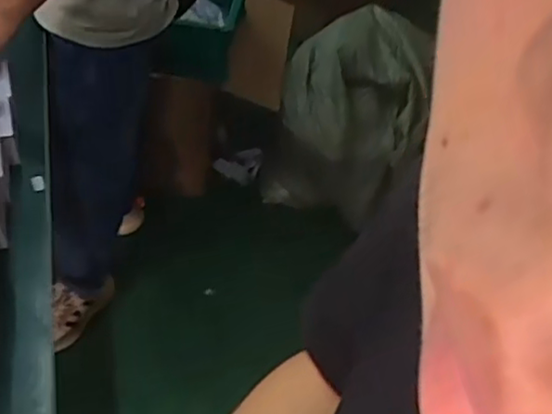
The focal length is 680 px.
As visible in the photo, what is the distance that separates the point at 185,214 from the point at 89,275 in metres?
0.343

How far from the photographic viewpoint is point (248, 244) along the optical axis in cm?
179.3

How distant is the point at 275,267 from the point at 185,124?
0.446m

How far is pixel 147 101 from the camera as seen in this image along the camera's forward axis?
150.1 cm

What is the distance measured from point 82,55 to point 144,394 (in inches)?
33.13

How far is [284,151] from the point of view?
6.512 ft

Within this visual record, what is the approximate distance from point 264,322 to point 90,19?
0.982 meters

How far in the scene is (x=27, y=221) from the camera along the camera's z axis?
0.882m

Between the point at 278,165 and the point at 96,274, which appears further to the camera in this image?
the point at 278,165

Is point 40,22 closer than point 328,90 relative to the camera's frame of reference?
Yes

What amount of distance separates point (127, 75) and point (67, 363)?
674 mm

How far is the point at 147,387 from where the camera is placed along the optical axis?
1617 mm

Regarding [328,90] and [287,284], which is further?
[287,284]

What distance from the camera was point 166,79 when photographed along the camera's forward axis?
149.1 centimetres

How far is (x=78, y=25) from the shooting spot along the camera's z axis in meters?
1.054

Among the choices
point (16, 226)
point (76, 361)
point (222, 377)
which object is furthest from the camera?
point (222, 377)

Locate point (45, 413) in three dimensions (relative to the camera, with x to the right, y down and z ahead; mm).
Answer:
(-245, 220, 704)

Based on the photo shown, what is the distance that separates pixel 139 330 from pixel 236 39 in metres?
0.747

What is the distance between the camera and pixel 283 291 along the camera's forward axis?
1.801 meters

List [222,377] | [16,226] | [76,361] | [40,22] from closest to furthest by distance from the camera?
1. [16,226]
2. [40,22]
3. [76,361]
4. [222,377]

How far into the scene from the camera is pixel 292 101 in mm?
1609

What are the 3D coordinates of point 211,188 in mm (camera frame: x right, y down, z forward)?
(-183, -52, 1921)

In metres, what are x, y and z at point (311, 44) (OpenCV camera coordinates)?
(0.087, -0.404, 1.683)
